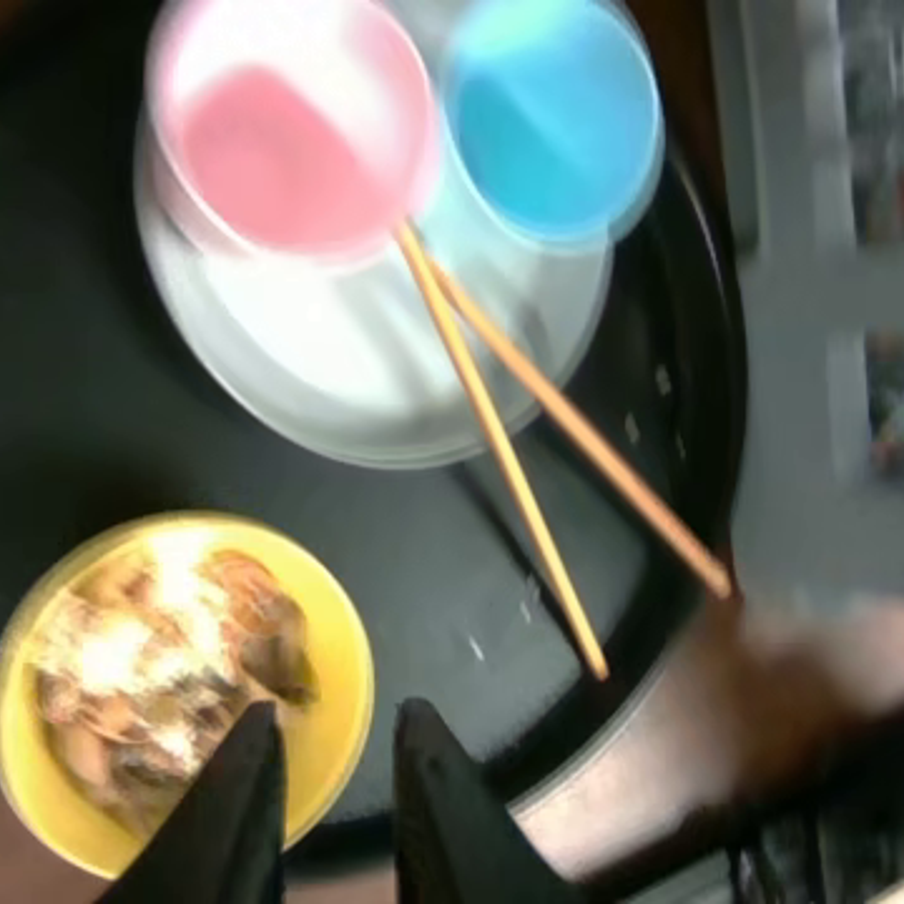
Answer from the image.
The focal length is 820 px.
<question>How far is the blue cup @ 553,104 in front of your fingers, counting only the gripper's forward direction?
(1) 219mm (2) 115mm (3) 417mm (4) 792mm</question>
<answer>(1) 219mm</answer>
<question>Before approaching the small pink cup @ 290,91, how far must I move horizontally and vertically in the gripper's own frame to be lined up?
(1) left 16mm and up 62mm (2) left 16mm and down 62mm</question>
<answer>(1) left 16mm and up 62mm</answer>
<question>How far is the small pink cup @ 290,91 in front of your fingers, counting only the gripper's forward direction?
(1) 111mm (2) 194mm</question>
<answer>(2) 194mm</answer>
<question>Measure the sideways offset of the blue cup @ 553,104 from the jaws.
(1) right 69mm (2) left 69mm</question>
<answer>(1) right 69mm</answer>
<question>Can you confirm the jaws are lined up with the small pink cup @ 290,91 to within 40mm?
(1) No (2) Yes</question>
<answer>(1) No</answer>
